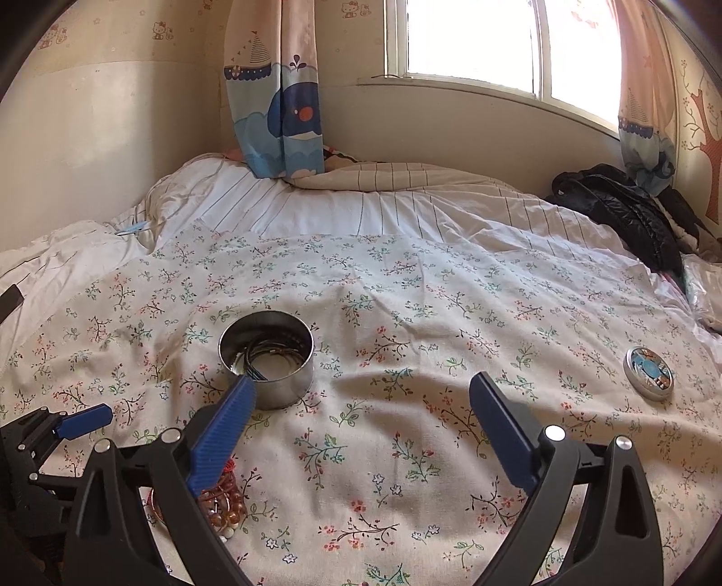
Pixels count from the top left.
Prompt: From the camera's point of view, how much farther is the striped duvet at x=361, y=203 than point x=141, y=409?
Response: Approx. 542 millimeters

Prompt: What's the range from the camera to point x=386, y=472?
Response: Approx. 198 millimeters

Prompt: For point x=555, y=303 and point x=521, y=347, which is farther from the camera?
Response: Point x=555, y=303

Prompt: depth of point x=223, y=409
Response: Approx. 86 millimeters

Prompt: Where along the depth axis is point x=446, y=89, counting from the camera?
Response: Approx. 786 millimeters

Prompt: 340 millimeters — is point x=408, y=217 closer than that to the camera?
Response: No

